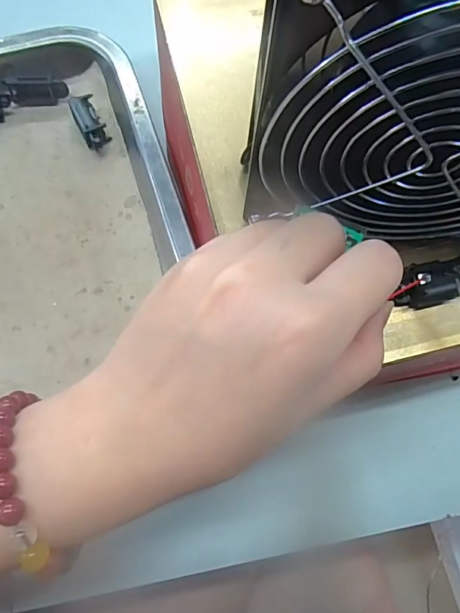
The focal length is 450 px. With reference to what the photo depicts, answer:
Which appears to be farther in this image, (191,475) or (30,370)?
(30,370)

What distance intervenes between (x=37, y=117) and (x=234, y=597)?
410 millimetres

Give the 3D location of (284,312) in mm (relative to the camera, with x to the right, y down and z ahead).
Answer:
(15, 2, 123)

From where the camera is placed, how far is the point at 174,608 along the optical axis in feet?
1.276

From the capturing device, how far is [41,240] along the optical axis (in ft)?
0.848

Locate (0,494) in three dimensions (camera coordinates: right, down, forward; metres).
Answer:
(-0.069, 0.056, 0.134)

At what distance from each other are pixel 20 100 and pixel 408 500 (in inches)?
13.01

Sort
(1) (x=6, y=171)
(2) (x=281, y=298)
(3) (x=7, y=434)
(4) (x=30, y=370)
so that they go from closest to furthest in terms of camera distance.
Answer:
(2) (x=281, y=298) → (3) (x=7, y=434) → (4) (x=30, y=370) → (1) (x=6, y=171)

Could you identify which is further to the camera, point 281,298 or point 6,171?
point 6,171

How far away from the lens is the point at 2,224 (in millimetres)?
260

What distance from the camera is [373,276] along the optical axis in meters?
0.134

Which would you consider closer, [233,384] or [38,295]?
[233,384]

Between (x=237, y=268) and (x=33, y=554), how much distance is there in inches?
4.17

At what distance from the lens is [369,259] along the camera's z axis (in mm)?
138

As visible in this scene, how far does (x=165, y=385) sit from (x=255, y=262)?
0.152 ft

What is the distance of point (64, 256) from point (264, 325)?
172 mm

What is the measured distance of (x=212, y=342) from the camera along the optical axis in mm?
129

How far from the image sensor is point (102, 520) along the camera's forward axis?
141 millimetres

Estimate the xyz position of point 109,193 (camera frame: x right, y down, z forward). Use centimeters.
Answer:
(-7.3, -6.9, 27.2)

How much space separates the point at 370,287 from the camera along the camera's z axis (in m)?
0.133

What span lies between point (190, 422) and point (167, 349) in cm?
2.3

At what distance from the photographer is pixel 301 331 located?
122 millimetres

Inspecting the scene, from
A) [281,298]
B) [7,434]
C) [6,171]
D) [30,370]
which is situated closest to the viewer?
[281,298]
